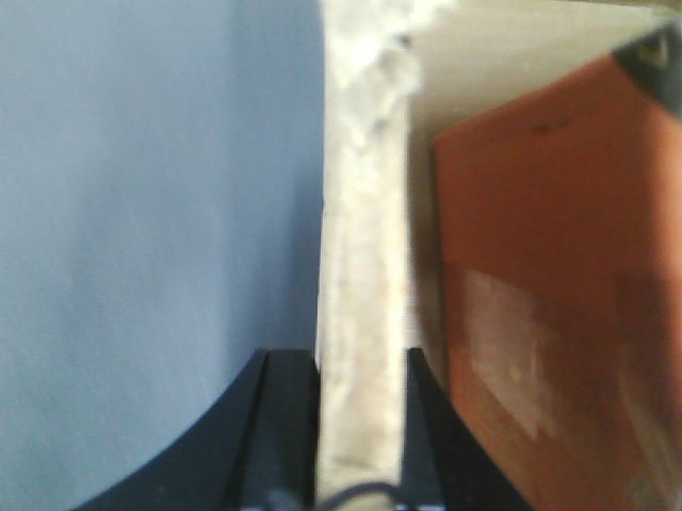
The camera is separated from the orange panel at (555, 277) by 12.5 cm.
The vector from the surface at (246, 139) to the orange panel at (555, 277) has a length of 26.6 cm.
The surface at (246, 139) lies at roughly 35.7 cm from the camera.
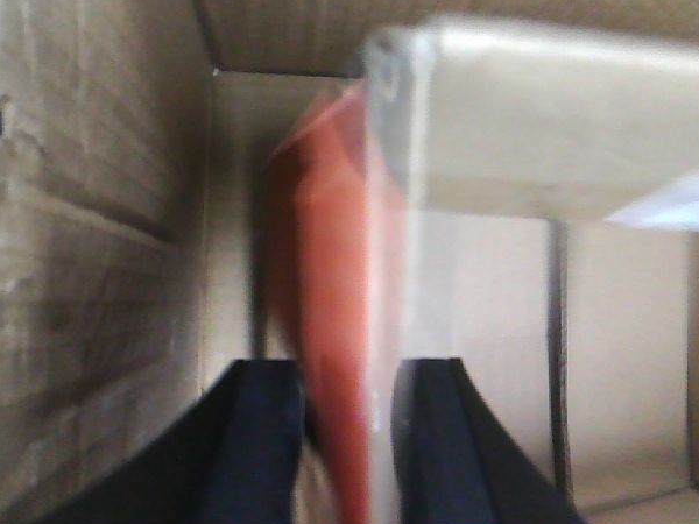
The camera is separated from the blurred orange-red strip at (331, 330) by 11.5 cm.
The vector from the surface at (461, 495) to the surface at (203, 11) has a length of 17.6 cm.
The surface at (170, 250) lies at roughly 17.2 cm from the camera.
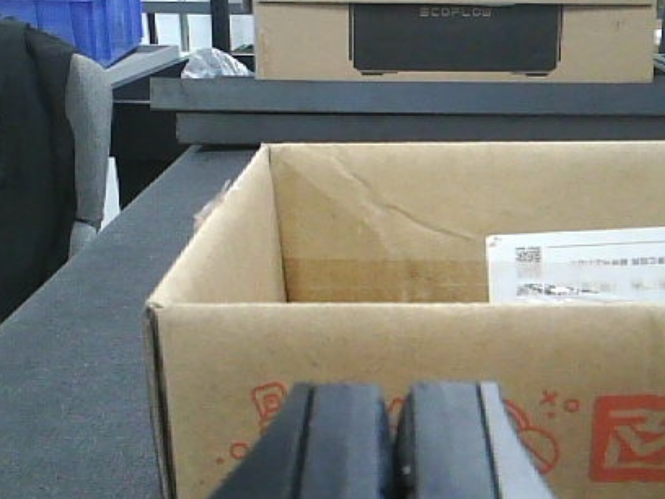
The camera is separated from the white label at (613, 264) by 33.7 cm.
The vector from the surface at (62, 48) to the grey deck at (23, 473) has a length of 89.1 cm.
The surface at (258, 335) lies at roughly 21.4 cm from the camera.
